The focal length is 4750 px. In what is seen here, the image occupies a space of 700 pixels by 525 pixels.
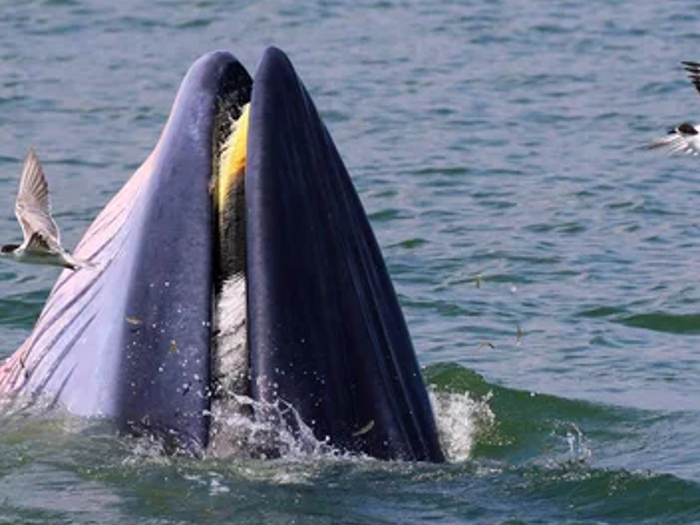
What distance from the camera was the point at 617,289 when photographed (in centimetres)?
2519

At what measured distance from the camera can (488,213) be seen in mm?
28090

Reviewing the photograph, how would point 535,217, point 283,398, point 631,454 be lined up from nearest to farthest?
point 283,398
point 631,454
point 535,217

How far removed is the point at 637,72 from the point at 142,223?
20576 mm

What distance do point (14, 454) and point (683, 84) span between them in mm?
19103

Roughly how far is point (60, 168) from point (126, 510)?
1490 cm

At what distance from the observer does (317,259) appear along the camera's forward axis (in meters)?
14.2

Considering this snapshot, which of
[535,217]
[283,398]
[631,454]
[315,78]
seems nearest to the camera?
[283,398]

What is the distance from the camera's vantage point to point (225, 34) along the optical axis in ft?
120

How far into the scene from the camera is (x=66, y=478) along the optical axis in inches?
605

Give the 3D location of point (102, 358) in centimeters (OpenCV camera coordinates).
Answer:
(-75, 29, 1448)

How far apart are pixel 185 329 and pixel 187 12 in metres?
24.5

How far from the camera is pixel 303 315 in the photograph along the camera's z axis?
14.0m

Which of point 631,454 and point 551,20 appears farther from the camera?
point 551,20

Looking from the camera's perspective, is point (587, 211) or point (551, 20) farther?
point (551, 20)

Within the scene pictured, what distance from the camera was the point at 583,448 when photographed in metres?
18.8

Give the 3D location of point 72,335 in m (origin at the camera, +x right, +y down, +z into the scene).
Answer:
(-0.88, 0.23, 15.14)

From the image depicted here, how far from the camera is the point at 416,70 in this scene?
114ft

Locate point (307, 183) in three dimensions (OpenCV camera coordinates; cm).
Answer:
(-13, -24, 1436)

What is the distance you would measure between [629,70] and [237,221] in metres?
20.6

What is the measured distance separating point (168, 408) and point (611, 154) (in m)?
16.9

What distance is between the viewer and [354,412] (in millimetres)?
14107

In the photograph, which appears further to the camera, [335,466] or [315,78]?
[315,78]
